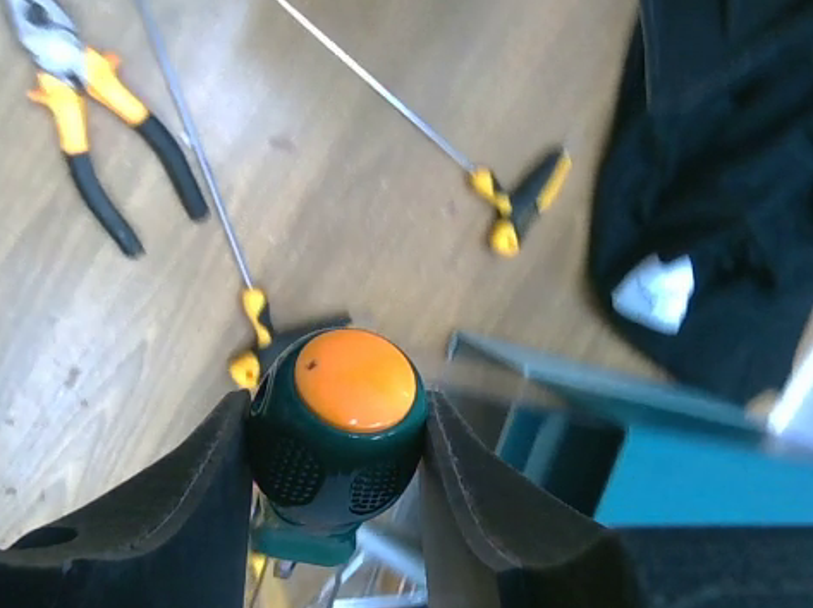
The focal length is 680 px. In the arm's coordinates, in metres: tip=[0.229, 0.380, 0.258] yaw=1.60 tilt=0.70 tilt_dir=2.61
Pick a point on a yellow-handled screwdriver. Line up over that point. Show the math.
Yellow-handled screwdriver: at (518, 208)
Where the gripper would land: (339, 408)
Error right in the picture ≈ 0.210 m
Error up in the picture ≈ 0.004 m
Picture right, in the arm's axes = (cos(yaw), sin(yaw)) = (cos(1.60), sin(1.60)) = (-0.029, 1.000)
Picture up, in the arm's axes = (-sin(yaw), cos(yaw)) = (-1.000, -0.029)
Move = error right * picture right + error up * picture up = 0.210 * (-0.029, 1.000) + 0.004 * (-1.000, -0.029) = (-0.010, 0.210) m
New position = tip + move = (0.229, 0.380) + (-0.010, 0.210) = (0.219, 0.590) m
Distance to move = sqrt((-0.010)^2 + 0.210^2) = 0.210 m
Already lined up (within 0.02 m)? 0.210 >= 0.02, so no
